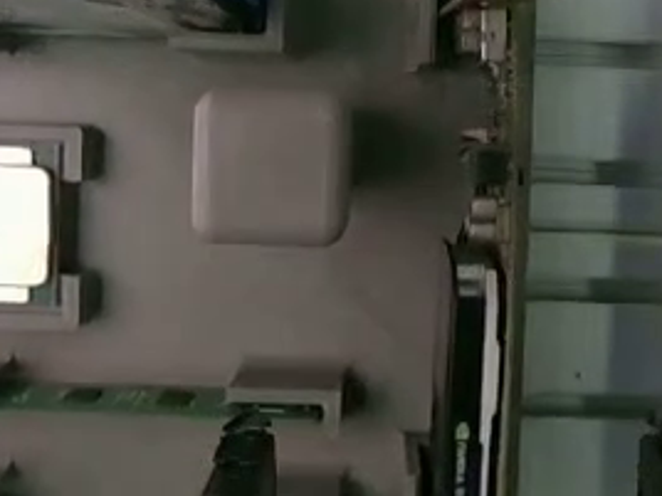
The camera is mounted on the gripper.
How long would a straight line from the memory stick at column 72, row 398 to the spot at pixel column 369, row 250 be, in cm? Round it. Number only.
10
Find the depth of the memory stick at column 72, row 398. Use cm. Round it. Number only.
32
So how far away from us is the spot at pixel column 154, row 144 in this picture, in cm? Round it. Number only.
32
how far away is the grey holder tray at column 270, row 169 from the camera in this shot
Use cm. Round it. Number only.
18
